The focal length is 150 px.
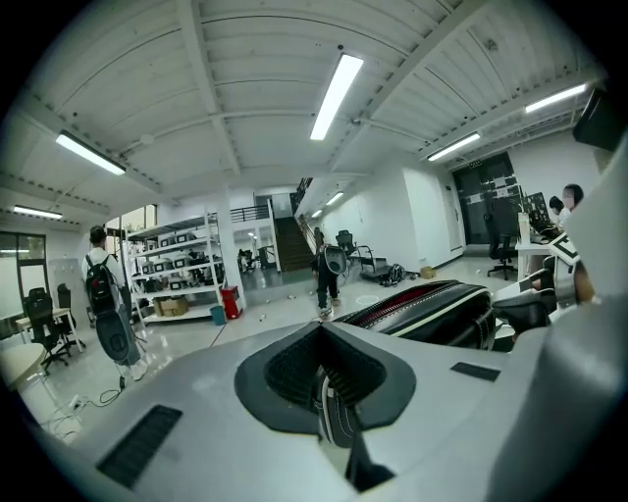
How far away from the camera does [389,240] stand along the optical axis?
130.11 inches

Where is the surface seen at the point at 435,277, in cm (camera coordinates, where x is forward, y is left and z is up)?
(235.6, -224.3, -50.3)

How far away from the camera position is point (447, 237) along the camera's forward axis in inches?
115.04

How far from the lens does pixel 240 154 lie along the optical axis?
82.47 inches

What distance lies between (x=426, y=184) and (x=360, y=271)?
252.7 cm

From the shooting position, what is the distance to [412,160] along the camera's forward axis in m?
2.65

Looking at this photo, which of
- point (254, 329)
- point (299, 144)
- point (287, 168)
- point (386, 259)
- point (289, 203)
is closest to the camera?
point (254, 329)

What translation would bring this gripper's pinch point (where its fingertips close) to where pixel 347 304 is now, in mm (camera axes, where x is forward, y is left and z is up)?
(2051, -465, -755)

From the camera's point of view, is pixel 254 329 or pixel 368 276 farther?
pixel 368 276

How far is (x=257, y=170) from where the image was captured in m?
2.59

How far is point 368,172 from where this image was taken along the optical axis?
330.5 cm

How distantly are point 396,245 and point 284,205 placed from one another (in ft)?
12.22

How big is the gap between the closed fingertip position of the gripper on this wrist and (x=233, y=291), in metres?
2.57

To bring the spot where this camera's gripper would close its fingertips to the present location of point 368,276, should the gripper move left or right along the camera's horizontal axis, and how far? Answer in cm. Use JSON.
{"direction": "right", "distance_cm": 108.5}

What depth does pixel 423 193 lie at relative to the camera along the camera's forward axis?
8.843ft

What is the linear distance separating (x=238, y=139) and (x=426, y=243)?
3.88 meters

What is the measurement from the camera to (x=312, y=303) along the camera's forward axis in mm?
2436

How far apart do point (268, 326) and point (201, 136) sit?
2827 millimetres

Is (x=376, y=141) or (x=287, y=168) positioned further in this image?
(x=287, y=168)

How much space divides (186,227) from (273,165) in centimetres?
203.1

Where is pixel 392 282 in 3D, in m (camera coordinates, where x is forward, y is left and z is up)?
(2.562, -1.421, -0.587)

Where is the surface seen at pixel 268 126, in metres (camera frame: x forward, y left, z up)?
(1.658, 0.676, 1.746)

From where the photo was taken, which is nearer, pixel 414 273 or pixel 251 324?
pixel 251 324

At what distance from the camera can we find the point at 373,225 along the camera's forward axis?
3711 millimetres

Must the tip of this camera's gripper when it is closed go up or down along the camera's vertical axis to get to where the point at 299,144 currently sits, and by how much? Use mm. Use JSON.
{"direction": "up", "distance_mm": 1876}

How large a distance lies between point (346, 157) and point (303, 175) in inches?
38.88

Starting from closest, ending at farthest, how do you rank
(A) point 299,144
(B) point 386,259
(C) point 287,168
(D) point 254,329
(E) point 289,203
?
(D) point 254,329
(A) point 299,144
(C) point 287,168
(B) point 386,259
(E) point 289,203
